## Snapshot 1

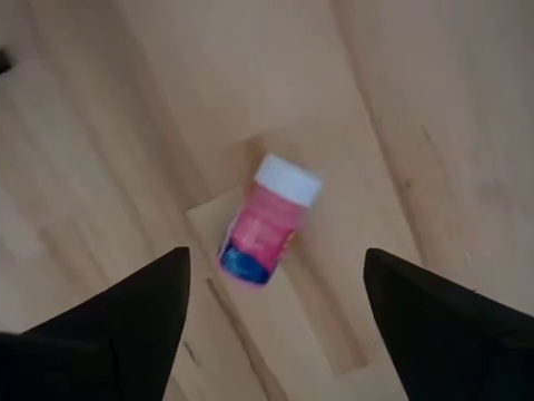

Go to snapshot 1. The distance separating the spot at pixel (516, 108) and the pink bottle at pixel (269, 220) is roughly 185 mm.
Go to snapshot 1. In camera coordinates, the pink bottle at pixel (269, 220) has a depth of 210 mm.
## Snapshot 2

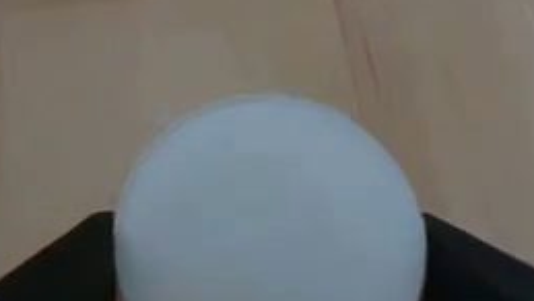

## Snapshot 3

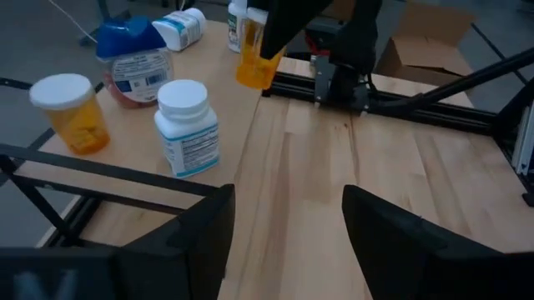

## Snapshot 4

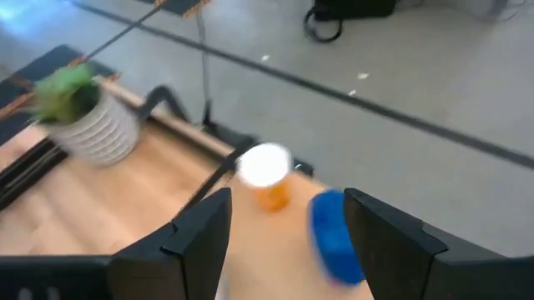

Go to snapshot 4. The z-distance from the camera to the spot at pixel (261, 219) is 293 mm.
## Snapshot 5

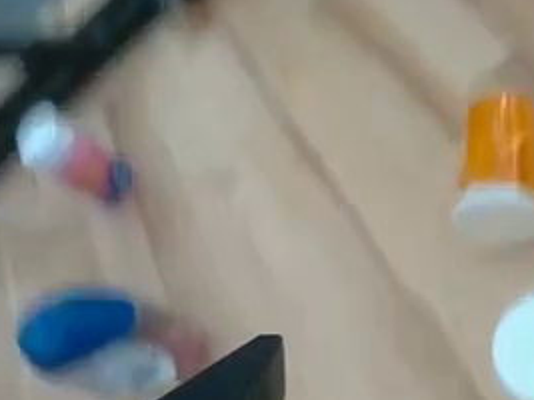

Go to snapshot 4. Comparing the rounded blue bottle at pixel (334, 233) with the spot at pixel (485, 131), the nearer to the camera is the rounded blue bottle at pixel (334, 233).
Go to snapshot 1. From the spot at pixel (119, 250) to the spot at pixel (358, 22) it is 212 mm.
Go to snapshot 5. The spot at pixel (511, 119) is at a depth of 312 mm.
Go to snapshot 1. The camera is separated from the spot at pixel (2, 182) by 222 mm.
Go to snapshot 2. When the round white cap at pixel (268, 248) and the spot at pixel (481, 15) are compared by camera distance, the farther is the spot at pixel (481, 15).
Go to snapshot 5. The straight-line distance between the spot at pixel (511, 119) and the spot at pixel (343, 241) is 123 mm.
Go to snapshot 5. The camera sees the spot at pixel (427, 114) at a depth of 390 mm.
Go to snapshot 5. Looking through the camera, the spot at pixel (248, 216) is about 441 mm away.
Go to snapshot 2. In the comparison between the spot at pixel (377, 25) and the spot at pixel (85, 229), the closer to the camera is the spot at pixel (85, 229).
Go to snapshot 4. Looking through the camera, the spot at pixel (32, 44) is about 2805 mm away.
